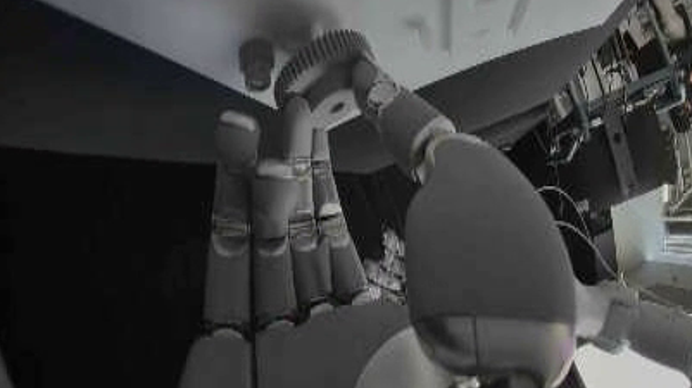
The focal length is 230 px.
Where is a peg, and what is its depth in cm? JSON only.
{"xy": [256, 64], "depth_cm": 12.0}
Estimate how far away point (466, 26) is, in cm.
16.5
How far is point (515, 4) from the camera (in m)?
0.146
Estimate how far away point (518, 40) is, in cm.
20.3
